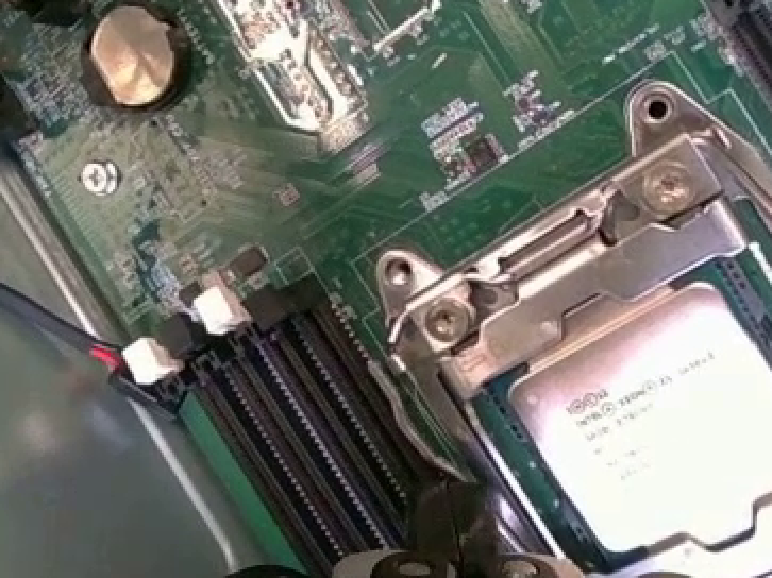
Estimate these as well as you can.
Prompt: If I'm looking through this camera, how far away is the cpu? A rough figure will do.
Response: approximately 6 in

Prompt: narrower than 4 in, the cpu? True or false?
Response: true

